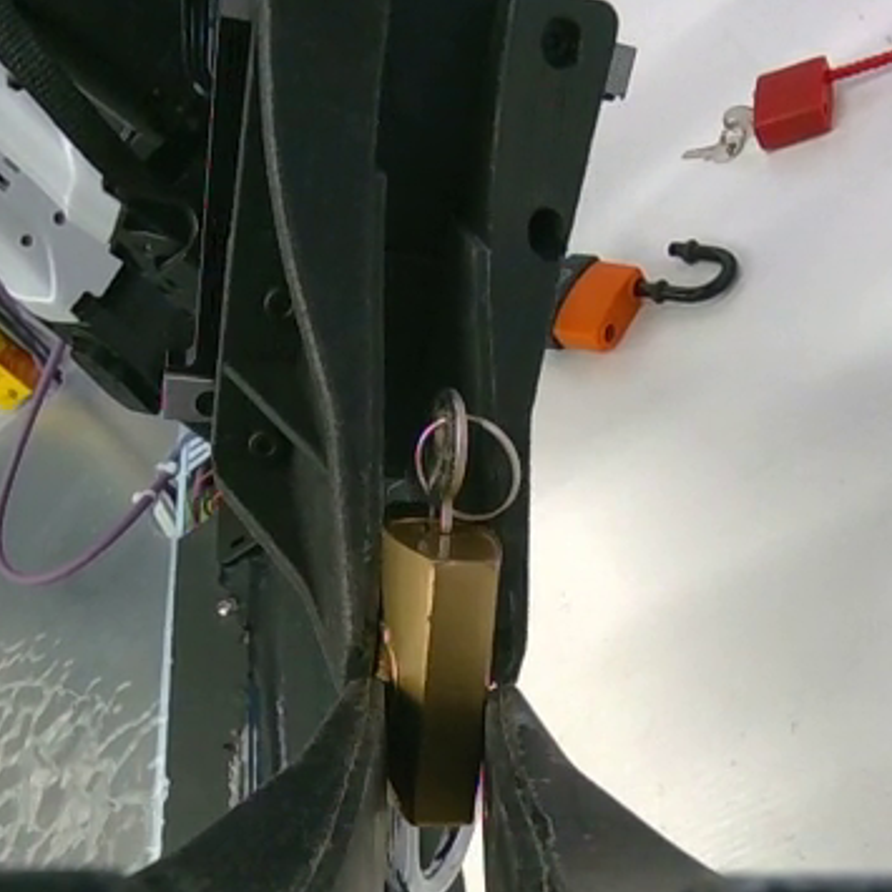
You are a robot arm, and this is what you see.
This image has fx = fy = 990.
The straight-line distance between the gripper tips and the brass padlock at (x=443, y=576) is 2.6 centimeters.
